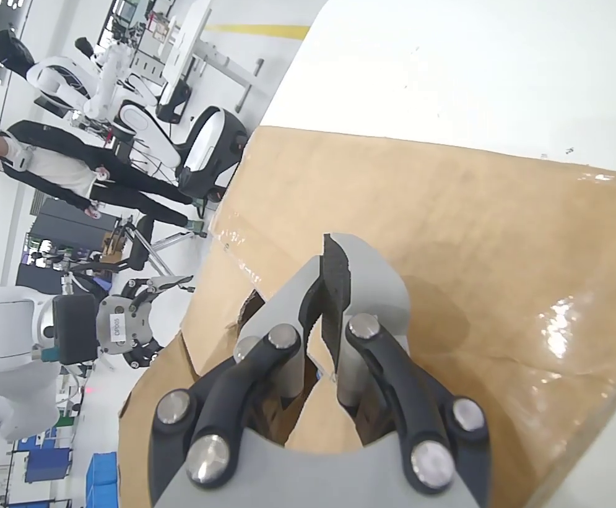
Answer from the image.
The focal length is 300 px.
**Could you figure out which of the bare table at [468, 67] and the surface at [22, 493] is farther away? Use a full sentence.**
Of the bare table at [468, 67] and the surface at [22, 493], the camera is farther from the surface at [22, 493].

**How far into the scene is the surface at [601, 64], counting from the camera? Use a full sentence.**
The distance from the camera to the surface at [601, 64] is 8 inches.

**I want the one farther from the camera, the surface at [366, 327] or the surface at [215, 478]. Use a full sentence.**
In this photo, of the surface at [366, 327] and the surface at [215, 478], the more distant one is the surface at [366, 327].

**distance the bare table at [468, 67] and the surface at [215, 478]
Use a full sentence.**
The vector from the bare table at [468, 67] to the surface at [215, 478] has a length of 16 inches.

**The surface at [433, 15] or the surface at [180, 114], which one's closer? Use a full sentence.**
Between the surface at [180, 114] and the surface at [433, 15], the lens is nearest to the surface at [433, 15].

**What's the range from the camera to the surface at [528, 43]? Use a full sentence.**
The surface at [528, 43] lies at roughly 10 inches from the camera.

